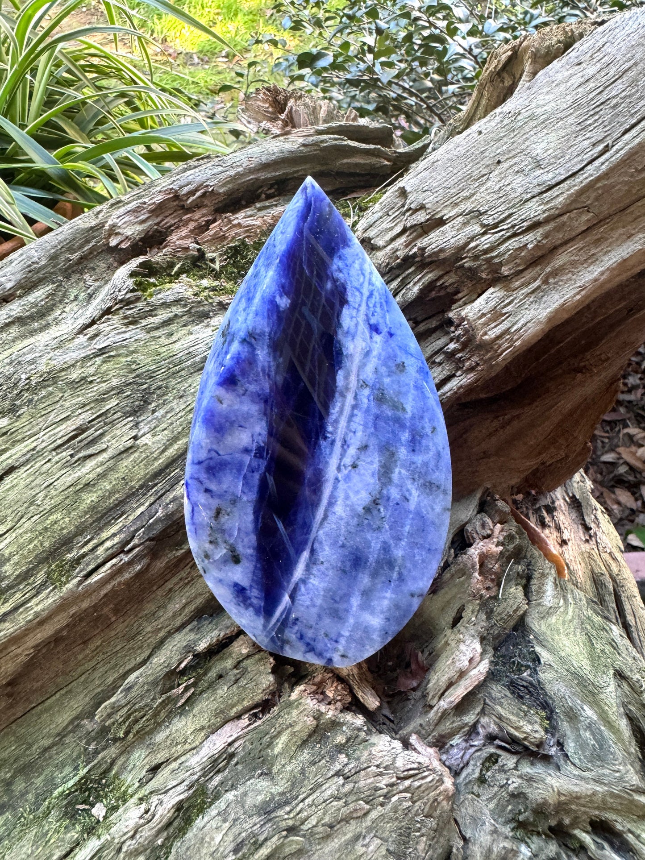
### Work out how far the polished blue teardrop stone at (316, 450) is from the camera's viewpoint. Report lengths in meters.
0.190 meters

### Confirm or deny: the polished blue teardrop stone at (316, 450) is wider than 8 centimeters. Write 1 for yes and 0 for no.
0

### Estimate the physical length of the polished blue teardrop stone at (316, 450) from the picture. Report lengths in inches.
4.4 inches

